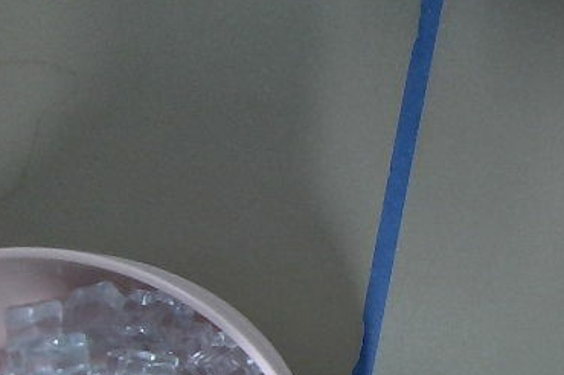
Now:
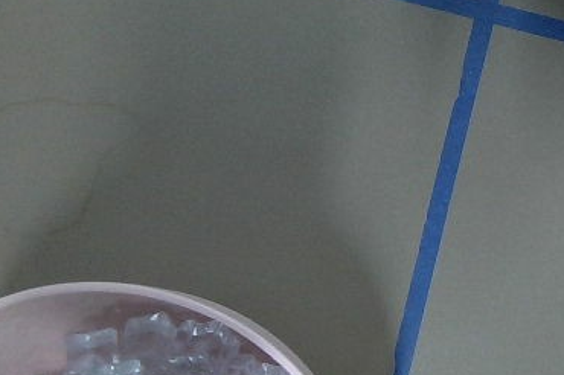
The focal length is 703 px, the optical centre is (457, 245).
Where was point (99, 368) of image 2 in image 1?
[43, 342]
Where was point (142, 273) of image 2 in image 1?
[90, 241]
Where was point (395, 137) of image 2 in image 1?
[351, 85]
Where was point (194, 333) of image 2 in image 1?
[143, 302]
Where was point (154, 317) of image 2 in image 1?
[99, 287]
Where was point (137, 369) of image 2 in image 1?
[82, 343]
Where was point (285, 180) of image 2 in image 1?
[236, 136]
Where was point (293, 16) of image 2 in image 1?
out of view
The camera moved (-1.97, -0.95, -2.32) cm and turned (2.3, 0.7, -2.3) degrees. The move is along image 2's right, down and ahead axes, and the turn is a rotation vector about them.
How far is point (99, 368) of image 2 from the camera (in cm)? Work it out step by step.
Match in image 1: (43, 342)
Lens distortion: small
With the camera's turn undone = (43, 342) rotated by (-2.3, -0.7, 2.3) degrees = (25, 355)
Disparity in x = 25 - 99 = -74 px
Pixels from centre = 25 - 457 = -432 px
Depth = (focal length * move right - pixels from centre * move ahead) / disparity = (703 * (-1.97) - (-432) * (-2.32)) / (-74) = (-1384.91 - 1002.24) / (-74) = -2387.15 / (-74) = 32.3 cm
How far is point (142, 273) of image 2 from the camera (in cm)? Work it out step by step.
Match in image 1: (90, 241)
Lens distortion: small
With the camera's turn undone = (90, 241) rotated by (-2.3, -0.7, 2.3) degrees = (79, 254)
Disparity in x = 79 - 142 = -63 px
Pixels from centre = 79 - 457 = -378 px
Depth = (focal length * move right - pixels from centre * move ahead) / disparity = (703 * (-1.97) - (-378) * (-2.32)) / (-63) = (-1384.91 - 876.96) / (-63) = -2261.87 / (-63) = 35.9 cm
